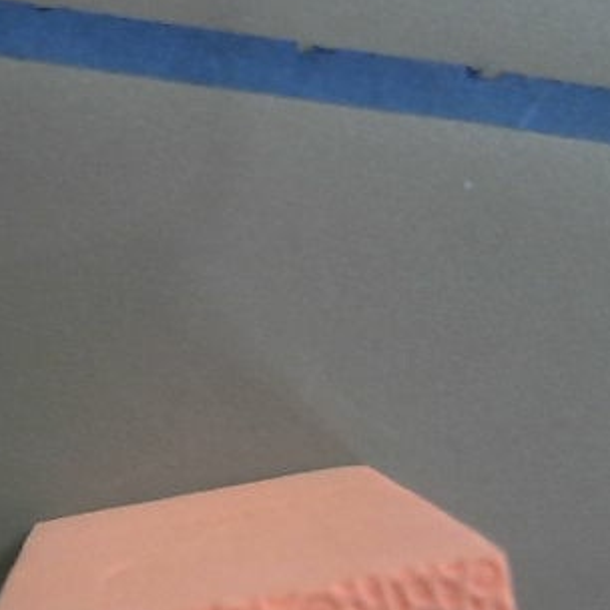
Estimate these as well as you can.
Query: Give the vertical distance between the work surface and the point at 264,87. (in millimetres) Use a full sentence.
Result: Relative to the work surface, the height of the point at 264,87 is 0 mm.
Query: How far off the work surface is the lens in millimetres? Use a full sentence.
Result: The camera is 163 mm above the work surface.
